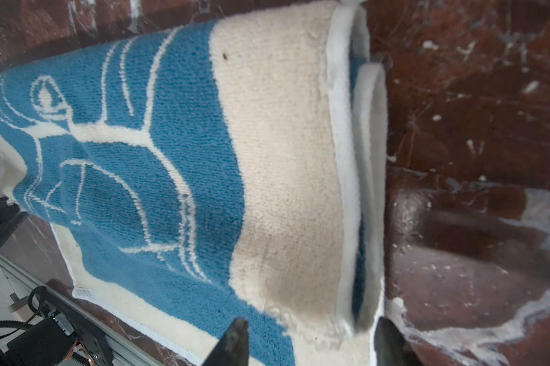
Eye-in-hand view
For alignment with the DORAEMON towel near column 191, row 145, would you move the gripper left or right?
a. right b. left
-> b. left
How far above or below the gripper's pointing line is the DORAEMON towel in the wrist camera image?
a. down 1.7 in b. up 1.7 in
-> b. up 1.7 in
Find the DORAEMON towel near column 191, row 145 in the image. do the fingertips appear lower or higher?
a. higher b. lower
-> b. lower
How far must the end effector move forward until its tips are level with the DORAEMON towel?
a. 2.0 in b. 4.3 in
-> a. 2.0 in
